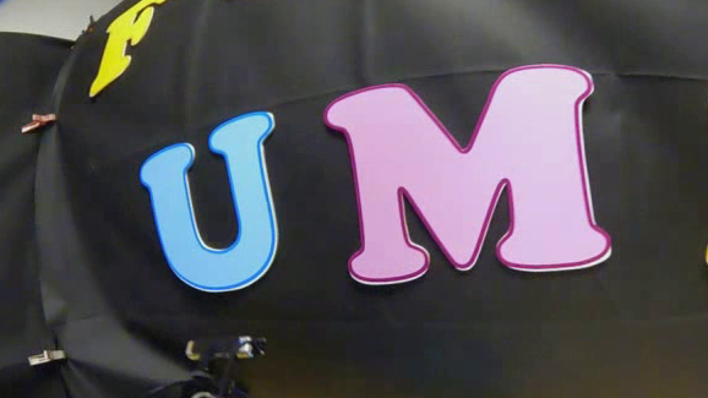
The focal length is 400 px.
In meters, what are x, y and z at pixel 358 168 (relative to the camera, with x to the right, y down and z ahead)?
(0.005, -0.048, 0.539)

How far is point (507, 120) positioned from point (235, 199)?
42.2 cm

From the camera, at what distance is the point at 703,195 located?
359mm

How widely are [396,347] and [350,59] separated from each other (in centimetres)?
49.3

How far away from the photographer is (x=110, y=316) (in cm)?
73.0

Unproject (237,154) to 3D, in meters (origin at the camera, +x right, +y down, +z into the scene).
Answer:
(-0.188, -0.088, 0.615)

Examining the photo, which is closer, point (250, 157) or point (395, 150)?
point (395, 150)

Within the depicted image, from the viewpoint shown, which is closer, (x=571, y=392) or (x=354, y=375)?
(x=571, y=392)

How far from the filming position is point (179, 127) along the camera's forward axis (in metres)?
0.69

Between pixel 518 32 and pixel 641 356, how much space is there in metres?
0.55

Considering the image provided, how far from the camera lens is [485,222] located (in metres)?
0.48

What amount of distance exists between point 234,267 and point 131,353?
0.41m

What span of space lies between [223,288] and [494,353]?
46.7 centimetres

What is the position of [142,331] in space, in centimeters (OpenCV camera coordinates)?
(-48.4, 28.1, 73.6)

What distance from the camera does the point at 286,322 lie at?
62.6cm

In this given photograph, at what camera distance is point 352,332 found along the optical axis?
579 mm

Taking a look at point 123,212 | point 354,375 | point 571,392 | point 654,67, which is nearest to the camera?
point 654,67

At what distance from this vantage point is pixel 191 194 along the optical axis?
66.6 centimetres

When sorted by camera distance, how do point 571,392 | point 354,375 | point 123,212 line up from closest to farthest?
point 571,392 → point 354,375 → point 123,212

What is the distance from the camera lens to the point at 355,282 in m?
0.56

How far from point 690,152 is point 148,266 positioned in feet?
3.06

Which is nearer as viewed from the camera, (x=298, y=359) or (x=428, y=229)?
(x=428, y=229)

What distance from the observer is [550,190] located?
44.5 centimetres
